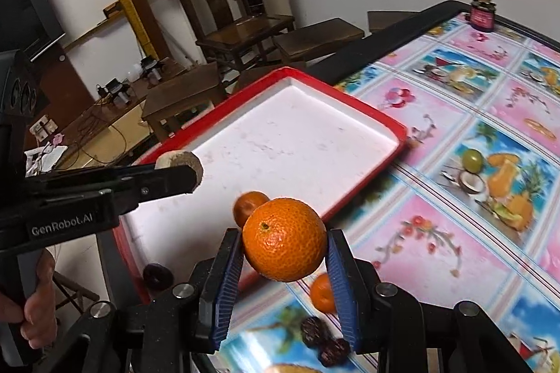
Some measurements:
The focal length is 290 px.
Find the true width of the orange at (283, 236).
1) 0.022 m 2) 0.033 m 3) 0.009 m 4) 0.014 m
2
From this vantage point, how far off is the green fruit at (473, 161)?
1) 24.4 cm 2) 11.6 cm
1
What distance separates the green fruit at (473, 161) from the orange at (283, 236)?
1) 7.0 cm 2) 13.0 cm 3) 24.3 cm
3
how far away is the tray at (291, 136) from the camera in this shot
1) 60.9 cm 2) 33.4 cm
2
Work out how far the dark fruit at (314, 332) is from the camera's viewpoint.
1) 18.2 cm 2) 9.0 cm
1
